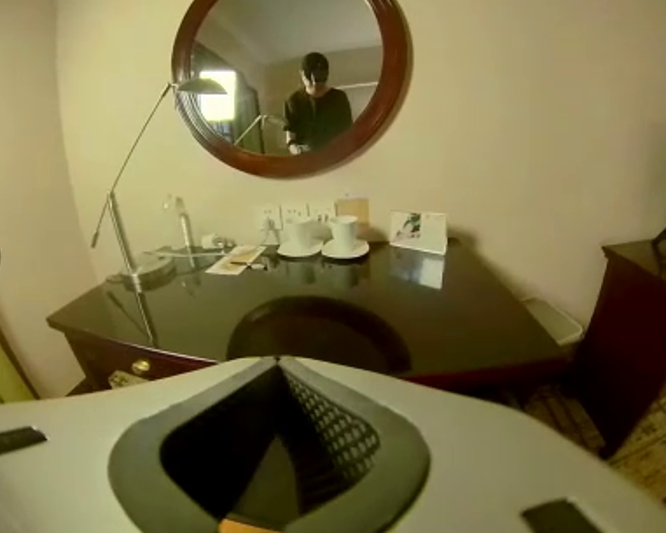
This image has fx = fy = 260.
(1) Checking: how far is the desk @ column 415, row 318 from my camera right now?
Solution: The depth is 0.513 m.
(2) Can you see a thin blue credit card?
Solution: Nope
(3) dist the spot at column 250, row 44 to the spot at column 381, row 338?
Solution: About 0.920 m apart.
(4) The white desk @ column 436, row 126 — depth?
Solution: I don't see a white desk.
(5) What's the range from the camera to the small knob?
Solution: The depth is 0.462 m.
